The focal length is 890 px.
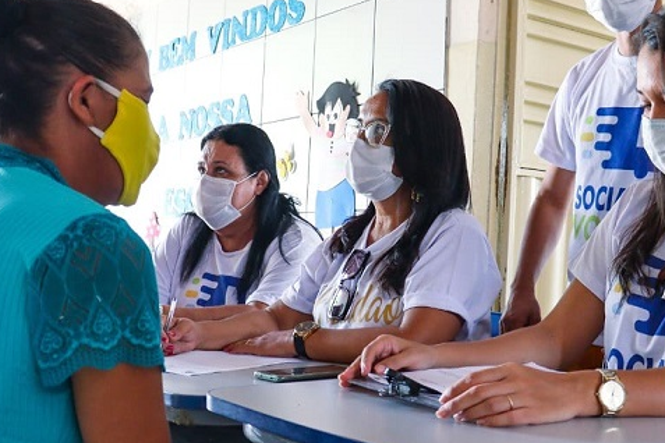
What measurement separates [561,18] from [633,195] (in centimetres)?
207

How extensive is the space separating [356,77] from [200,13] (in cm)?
172

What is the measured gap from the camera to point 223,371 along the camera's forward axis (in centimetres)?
160

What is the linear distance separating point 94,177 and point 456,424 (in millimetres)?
505

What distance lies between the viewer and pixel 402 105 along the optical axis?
200 cm

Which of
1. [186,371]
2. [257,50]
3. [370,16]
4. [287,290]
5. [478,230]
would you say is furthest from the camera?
[257,50]

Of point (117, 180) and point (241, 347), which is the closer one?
point (117, 180)

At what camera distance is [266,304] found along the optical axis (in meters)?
2.38

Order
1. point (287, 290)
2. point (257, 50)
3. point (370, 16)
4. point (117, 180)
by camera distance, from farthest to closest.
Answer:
point (257, 50), point (370, 16), point (287, 290), point (117, 180)

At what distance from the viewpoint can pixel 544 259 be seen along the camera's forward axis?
2.23 meters

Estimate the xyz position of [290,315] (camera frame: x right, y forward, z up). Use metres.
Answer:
(-0.10, 2.18, -0.23)

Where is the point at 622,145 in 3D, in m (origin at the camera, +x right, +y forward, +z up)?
(0.64, 1.95, 0.17)

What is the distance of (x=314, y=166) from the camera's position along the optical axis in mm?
3953

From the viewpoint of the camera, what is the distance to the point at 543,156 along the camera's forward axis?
228 cm

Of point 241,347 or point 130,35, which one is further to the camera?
point 241,347

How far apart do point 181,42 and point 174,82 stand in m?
0.25

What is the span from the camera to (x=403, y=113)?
1993 millimetres

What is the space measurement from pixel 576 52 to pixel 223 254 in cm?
178

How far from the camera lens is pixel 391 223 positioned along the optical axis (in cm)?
203

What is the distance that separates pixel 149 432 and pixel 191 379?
670mm

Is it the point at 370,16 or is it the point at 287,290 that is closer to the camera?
the point at 287,290

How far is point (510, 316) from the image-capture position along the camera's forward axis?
1984 mm

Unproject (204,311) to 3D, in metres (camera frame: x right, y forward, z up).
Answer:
(-0.33, 2.31, -0.23)
